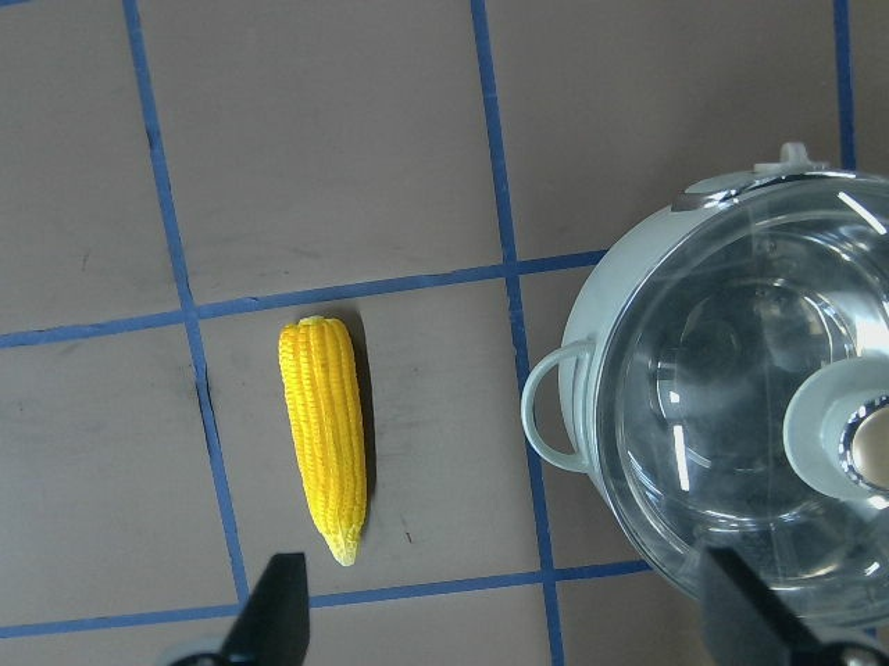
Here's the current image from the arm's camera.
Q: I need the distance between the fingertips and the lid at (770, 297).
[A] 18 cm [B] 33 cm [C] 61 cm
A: B
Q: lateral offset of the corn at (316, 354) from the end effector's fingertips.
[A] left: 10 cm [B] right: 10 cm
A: A
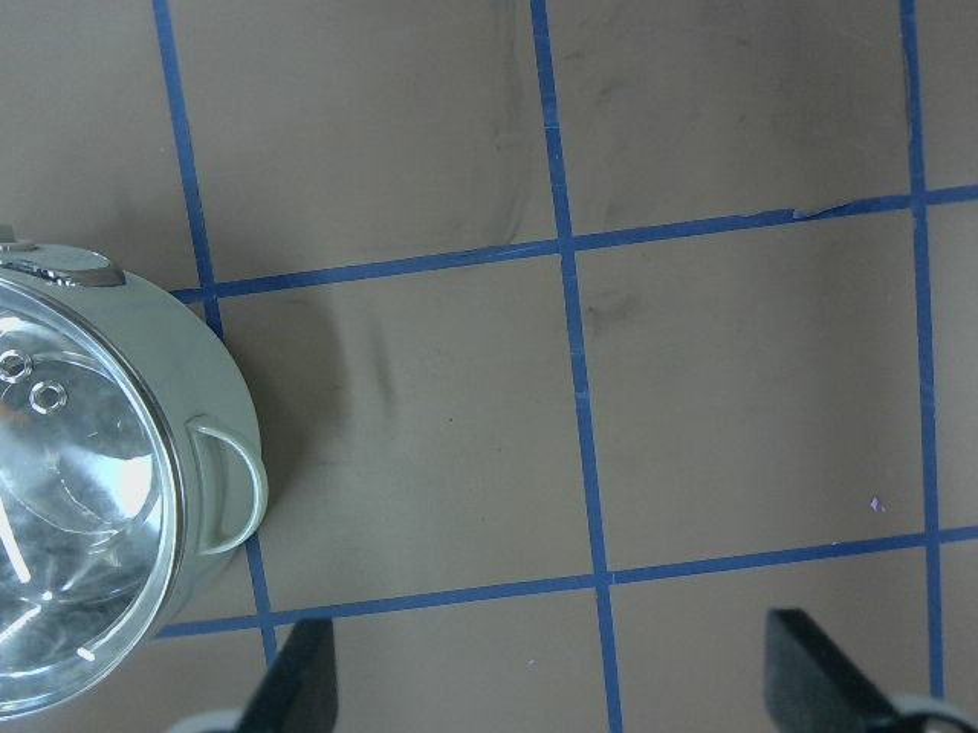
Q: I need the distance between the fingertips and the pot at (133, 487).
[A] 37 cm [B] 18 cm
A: A
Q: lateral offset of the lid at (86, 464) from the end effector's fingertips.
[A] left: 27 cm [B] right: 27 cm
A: A
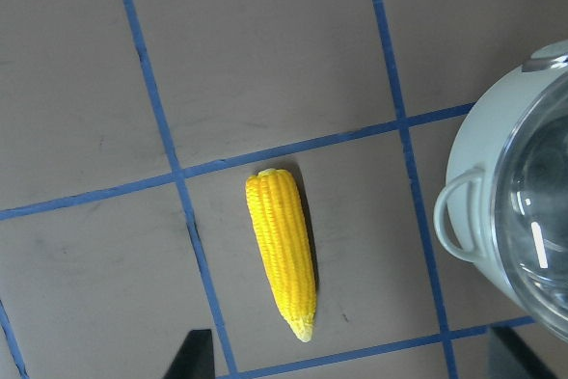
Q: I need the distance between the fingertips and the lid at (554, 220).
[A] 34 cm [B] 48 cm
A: A
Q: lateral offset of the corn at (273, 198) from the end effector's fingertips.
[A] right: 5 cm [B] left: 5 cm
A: B
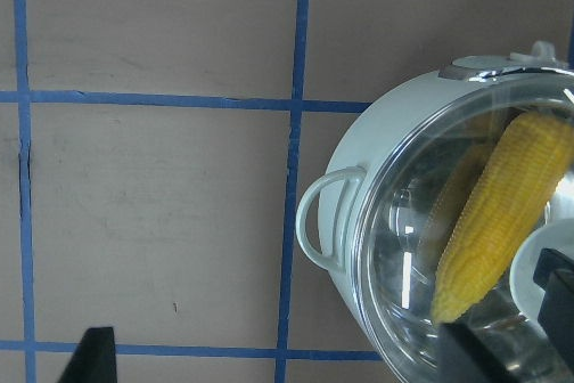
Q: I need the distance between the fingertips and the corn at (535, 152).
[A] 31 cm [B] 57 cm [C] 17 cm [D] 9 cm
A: A
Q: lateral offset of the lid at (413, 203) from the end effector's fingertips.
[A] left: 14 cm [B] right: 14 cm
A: B
